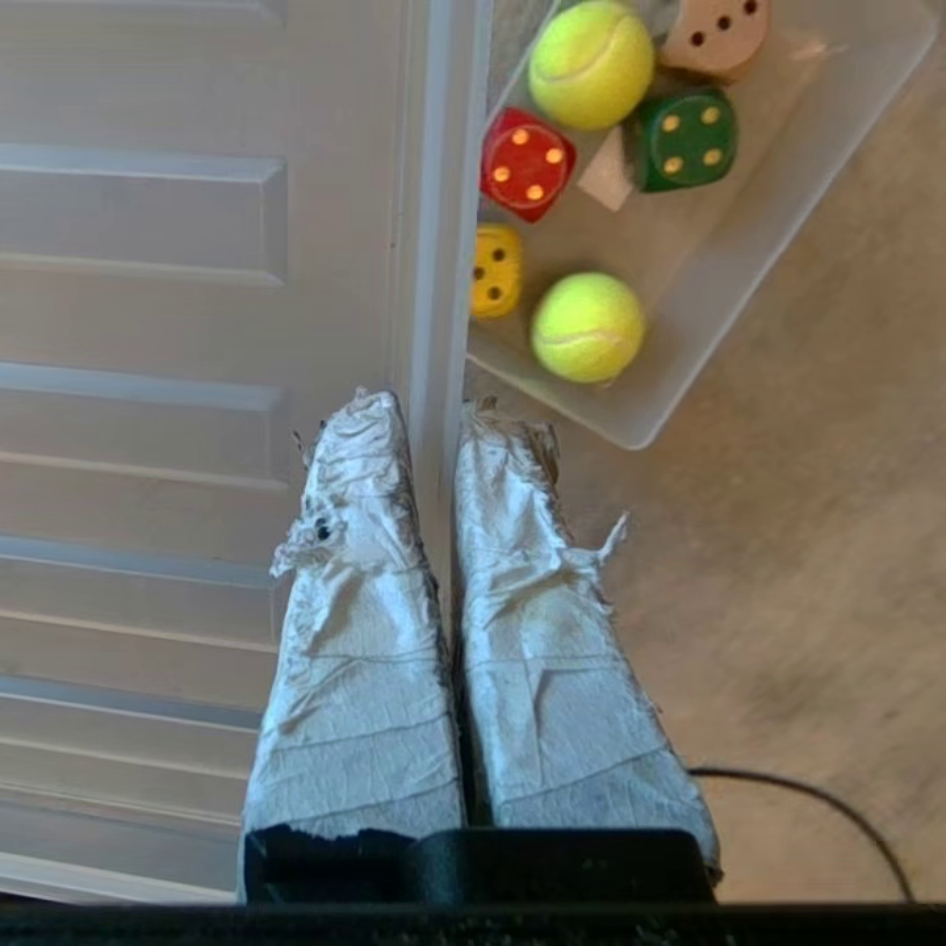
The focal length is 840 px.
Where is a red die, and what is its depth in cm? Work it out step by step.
Pixel: (528, 159)
Opposite edges: (498, 202), (547, 126)
Size in the image = sqrt((547 - 498)^2 + (202 - 126)^2) = 90 px
True size: about 4.7 cm
Distance = focal length * true size / size in the image = 840 * 4.7 / 90 = 43.9 cm
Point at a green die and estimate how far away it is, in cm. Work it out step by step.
Pixel: (686, 122)
Opposite edges: (636, 147), (736, 132)
Size in the image = sqrt((736 - 636)^2 + (147 - 132)^2) = 101 px
True size: about 5.5 cm
Distance = focal length * true size / size in the image = 840 * 5.5 / 101 = 45.7 cm
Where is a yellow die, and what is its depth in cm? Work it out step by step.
Pixel: (493, 293)
Opposite edges: (495, 225), (495, 317)
Size in the image = 317 - 225 = 92 px
True size: about 5.2 cm
Distance = focal length * true size / size in the image = 840 * 5.2 / 92 = 47.5 cm
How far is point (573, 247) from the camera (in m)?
0.526
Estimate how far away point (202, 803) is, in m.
0.298
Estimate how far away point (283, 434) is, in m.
0.230
